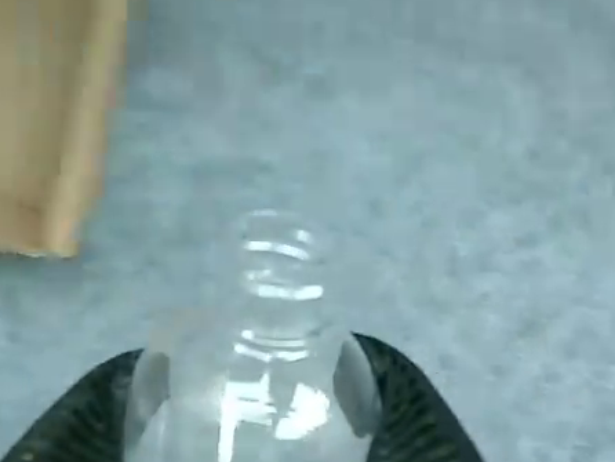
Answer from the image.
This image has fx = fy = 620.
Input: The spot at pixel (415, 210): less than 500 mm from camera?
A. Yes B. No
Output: A
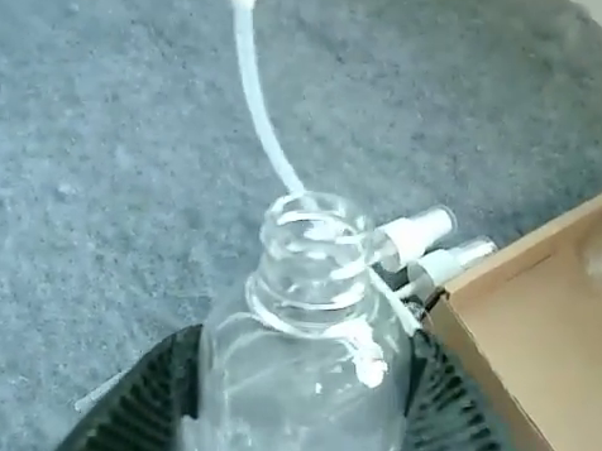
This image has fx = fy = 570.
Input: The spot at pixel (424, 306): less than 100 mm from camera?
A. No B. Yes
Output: A
